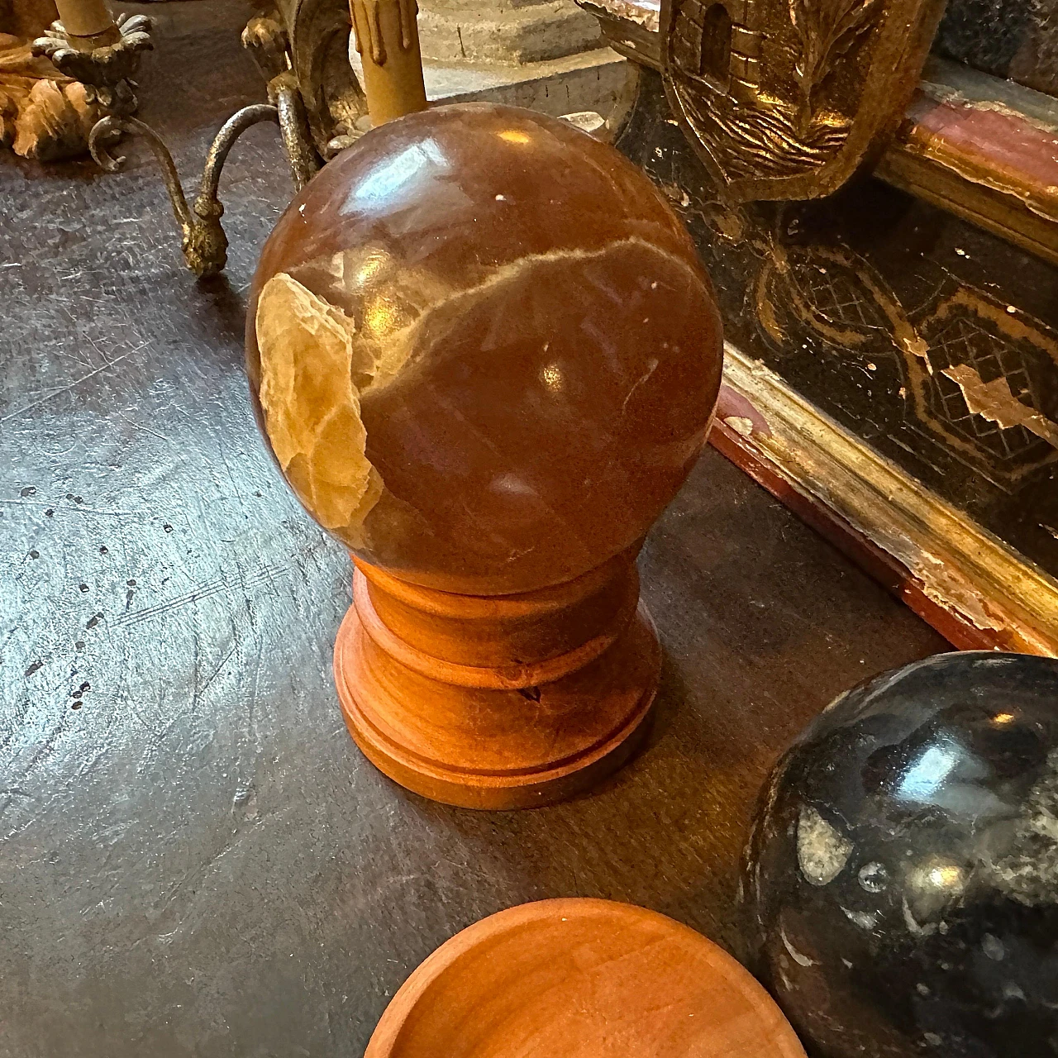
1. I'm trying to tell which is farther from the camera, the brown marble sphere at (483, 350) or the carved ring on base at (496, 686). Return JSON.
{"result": "carved ring on base"}
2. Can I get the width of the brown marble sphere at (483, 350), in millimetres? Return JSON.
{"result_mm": 115}
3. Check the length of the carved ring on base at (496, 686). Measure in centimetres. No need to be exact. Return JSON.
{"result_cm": 9}
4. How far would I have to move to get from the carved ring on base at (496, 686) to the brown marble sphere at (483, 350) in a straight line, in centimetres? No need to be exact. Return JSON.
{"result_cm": 12}
